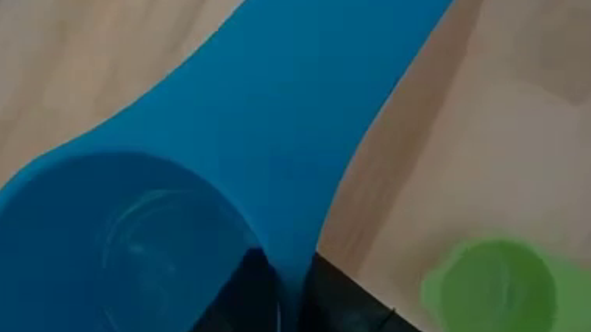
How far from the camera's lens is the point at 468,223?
0.891ft

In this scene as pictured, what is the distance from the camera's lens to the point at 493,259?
243 millimetres

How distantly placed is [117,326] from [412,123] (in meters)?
0.19

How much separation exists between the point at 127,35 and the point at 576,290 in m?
0.27

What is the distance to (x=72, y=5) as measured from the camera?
0.934ft

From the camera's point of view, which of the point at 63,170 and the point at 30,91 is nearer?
the point at 63,170

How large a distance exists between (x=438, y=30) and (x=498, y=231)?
11.1cm

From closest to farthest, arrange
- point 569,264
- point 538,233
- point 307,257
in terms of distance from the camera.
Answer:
point 307,257 → point 569,264 → point 538,233

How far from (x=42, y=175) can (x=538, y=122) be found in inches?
9.84

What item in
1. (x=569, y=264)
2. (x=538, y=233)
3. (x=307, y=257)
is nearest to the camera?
(x=307, y=257)

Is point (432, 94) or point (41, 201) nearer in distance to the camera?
point (41, 201)

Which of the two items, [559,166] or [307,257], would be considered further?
[559,166]

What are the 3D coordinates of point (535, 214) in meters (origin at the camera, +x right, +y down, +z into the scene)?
(0.123, 0.025, 0.272)

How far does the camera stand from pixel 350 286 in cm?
8.8

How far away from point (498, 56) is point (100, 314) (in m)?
0.24

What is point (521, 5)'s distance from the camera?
28.2 centimetres

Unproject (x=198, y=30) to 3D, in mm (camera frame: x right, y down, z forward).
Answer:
(-55, -76, 282)

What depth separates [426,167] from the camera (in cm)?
27.4

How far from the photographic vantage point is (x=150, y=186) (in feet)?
0.41

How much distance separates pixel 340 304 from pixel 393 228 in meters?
0.20

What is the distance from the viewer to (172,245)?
0.13 meters

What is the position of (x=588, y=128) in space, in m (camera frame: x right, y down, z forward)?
(0.150, -0.019, 0.276)

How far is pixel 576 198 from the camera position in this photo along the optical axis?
0.27 metres
